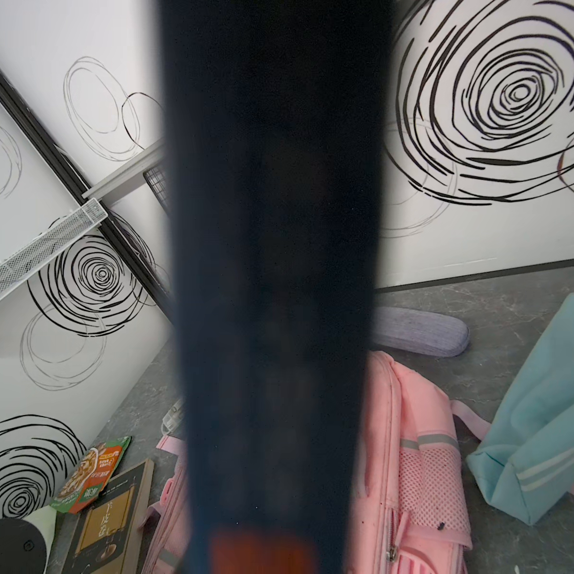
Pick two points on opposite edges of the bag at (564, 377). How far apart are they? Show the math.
Actual span: about 18.5 cm
Edge pixels: (560, 496), (567, 297)
Apparent span = sqrt((567 - 560)^2 + (496 - 297)^2) = 199 px
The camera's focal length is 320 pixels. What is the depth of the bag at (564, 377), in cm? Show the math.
Distance from the camera = focal length * actual span / apparent span = 320 * 18.5 / 199 = 29.7 cm
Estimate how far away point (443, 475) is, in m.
0.079
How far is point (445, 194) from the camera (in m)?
0.525
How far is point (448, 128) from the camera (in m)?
0.473
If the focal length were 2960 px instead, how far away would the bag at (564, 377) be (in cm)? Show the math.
Distance from the camera = focal length * actual span / apparent span = 2960 * 18.5 / 199 = 275.2 cm
